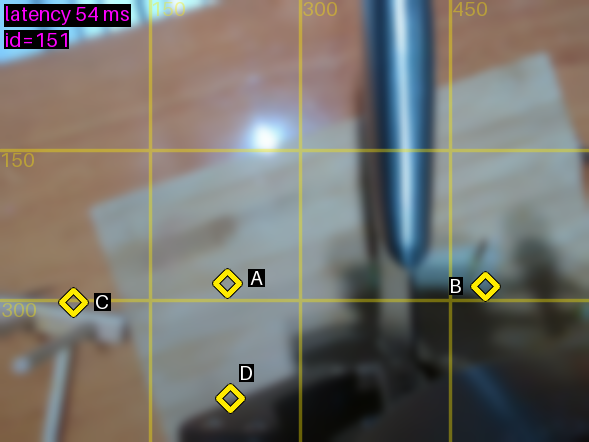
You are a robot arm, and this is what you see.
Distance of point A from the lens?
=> 15.2 inches
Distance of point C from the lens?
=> 15.9 inches
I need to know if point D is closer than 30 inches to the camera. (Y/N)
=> Y
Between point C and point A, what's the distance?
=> 4.6 inches
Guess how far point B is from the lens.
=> 14.7 inches
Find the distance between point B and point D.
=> 7.5 inches
